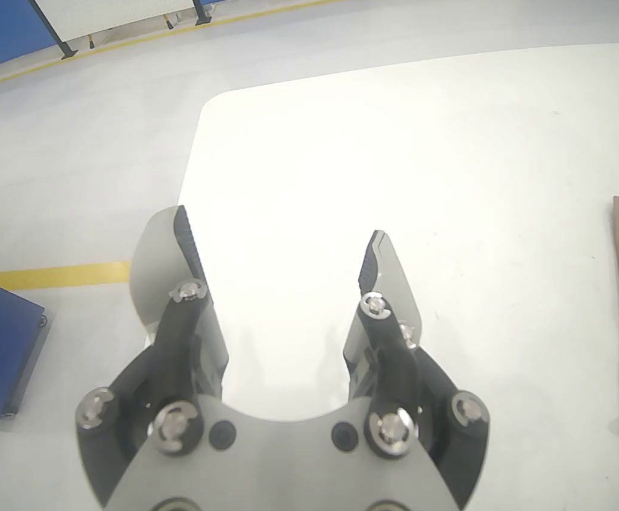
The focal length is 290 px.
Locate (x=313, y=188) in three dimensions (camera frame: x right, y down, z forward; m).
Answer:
(0.005, -0.084, 0.359)

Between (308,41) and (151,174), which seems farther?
(308,41)

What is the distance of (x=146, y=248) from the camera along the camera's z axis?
3.88 inches

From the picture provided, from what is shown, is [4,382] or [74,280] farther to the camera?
[74,280]

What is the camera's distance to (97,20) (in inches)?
90.21

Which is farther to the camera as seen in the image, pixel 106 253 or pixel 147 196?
pixel 147 196

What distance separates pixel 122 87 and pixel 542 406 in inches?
109.76

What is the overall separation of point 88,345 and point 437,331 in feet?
3.89

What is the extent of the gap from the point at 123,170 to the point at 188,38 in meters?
1.69

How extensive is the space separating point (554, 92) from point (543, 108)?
49 mm

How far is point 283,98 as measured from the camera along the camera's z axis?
47.0cm

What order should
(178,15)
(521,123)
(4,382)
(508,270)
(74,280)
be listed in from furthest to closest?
1. (178,15)
2. (74,280)
3. (4,382)
4. (521,123)
5. (508,270)

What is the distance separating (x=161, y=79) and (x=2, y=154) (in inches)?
49.67

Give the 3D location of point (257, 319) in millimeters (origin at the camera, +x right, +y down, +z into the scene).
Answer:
(-50, 61, 278)

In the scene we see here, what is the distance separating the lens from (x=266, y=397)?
0.24 m

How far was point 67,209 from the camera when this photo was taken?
1.36 meters

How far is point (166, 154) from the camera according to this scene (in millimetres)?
1492

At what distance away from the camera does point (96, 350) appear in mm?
965

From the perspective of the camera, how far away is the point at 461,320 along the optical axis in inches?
10.30

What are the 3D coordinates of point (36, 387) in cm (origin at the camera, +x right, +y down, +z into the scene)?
(-95.2, 46.9, 91.3)

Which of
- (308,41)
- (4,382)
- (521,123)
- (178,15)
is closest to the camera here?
(521,123)

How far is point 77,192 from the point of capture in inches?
55.80

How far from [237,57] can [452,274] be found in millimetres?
2382
